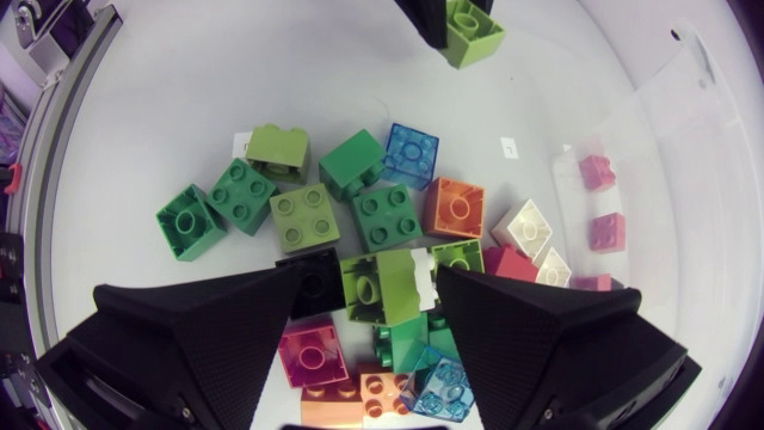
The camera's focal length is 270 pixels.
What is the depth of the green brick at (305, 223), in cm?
14.4
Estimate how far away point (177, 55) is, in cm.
17.1
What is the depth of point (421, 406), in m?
0.095
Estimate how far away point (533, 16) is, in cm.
27.9
